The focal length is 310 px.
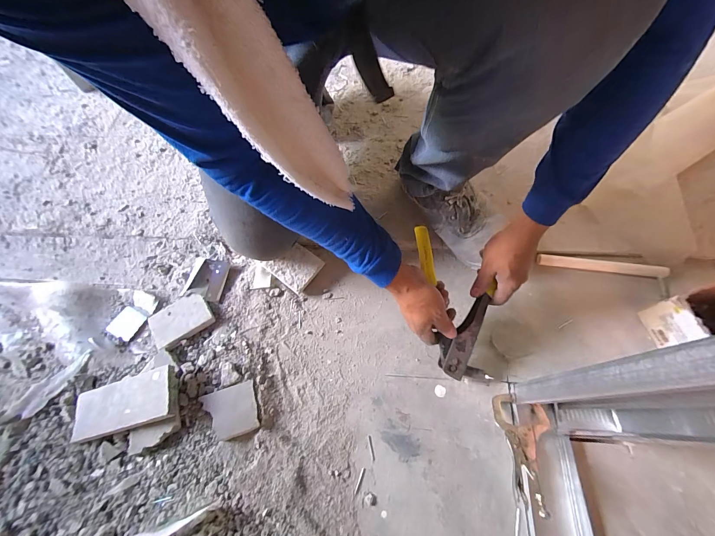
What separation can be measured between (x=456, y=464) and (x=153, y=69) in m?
0.59

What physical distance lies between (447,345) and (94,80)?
50.6 centimetres

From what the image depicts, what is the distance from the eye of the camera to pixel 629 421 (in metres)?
0.49

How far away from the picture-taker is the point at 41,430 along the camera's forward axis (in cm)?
48.9

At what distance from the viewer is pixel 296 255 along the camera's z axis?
1.982 feet

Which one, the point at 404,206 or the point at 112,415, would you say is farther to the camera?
the point at 404,206

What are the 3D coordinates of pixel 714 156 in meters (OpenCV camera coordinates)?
(0.786, -0.247, 0.680)

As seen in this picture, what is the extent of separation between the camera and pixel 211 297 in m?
0.59

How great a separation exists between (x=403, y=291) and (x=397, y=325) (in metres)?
0.15

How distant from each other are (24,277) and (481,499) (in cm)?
94.8

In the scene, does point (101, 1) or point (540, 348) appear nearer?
point (101, 1)

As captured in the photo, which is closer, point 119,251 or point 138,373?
point 138,373

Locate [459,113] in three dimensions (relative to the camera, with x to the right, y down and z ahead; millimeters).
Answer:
(99, -150, 298)

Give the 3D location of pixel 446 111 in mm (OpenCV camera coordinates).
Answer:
(91, -159, 312)

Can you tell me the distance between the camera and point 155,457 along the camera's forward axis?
473 millimetres

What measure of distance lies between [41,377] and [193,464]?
0.32 meters

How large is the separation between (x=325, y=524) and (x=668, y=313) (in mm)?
628

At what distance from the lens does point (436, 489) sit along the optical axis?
0.46m

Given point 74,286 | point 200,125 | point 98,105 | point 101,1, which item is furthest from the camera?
point 98,105

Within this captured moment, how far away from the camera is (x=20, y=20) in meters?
0.17

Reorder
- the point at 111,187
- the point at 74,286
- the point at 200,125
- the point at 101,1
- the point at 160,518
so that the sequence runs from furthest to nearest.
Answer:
the point at 111,187
the point at 74,286
the point at 160,518
the point at 200,125
the point at 101,1

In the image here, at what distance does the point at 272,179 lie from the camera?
0.33 metres

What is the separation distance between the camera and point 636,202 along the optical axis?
2.047ft
